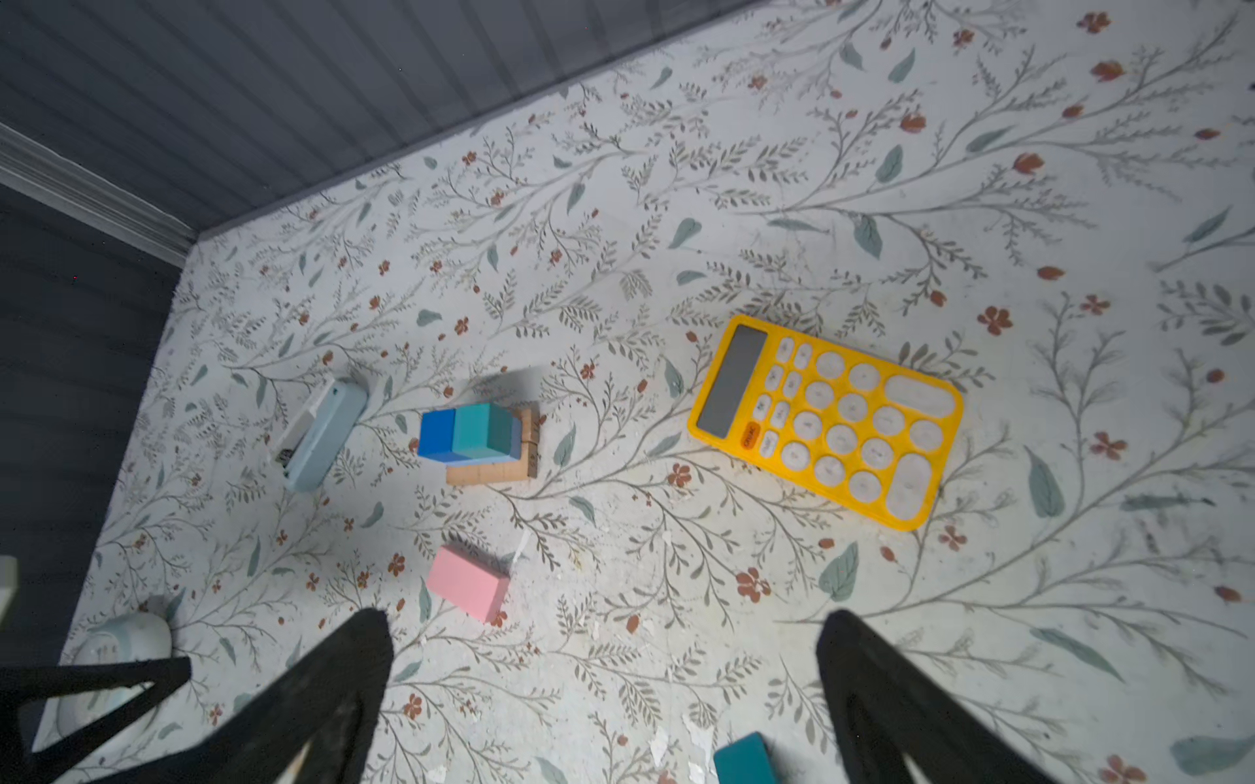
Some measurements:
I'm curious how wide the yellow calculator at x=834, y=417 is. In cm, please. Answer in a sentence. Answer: Width-wise, the yellow calculator at x=834, y=417 comes in at 8.6 cm.
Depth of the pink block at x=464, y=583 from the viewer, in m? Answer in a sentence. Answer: The pink block at x=464, y=583 lies at roughly 0.319 m from the camera.
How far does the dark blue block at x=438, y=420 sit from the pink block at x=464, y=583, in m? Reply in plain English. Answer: Straight-line distance, the pink block at x=464, y=583 to the dark blue block at x=438, y=420: 0.113 m.
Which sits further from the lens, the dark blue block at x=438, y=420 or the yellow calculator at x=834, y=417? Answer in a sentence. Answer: Between the dark blue block at x=438, y=420 and the yellow calculator at x=834, y=417, the one that lies farther from the camera is the dark blue block.
